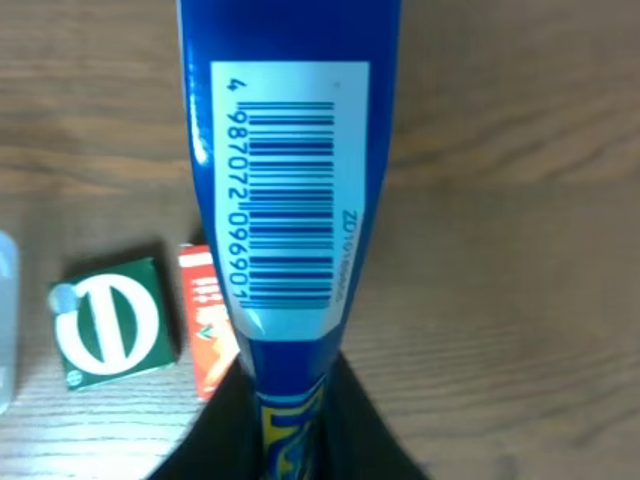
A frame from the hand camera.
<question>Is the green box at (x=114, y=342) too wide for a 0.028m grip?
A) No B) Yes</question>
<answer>B</answer>
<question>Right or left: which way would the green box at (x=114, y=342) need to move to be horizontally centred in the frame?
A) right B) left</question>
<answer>A</answer>
